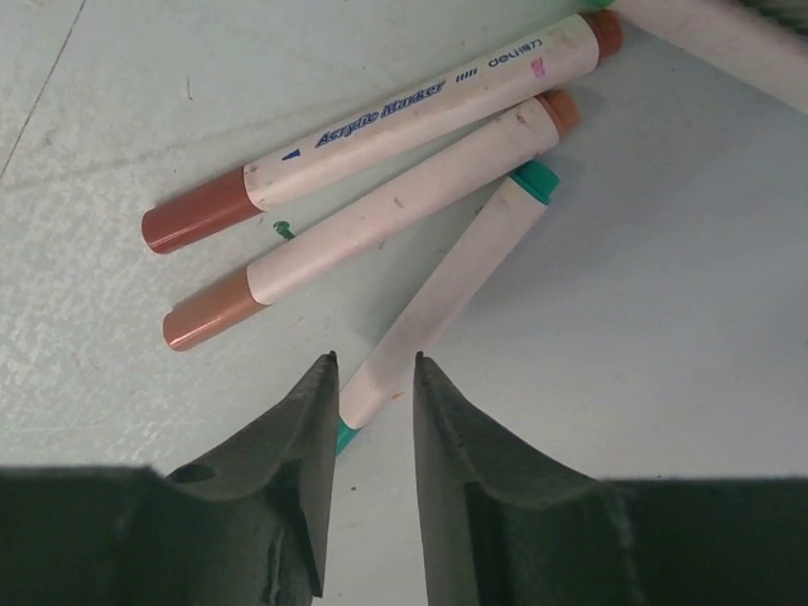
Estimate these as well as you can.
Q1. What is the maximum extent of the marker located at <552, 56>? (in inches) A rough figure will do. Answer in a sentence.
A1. The longest visible dimension of the marker located at <552, 56> is 5in.

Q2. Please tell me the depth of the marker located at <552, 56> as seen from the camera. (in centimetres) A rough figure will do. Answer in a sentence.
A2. Looking through the camera, the marker located at <552, 56> is about 13cm away.

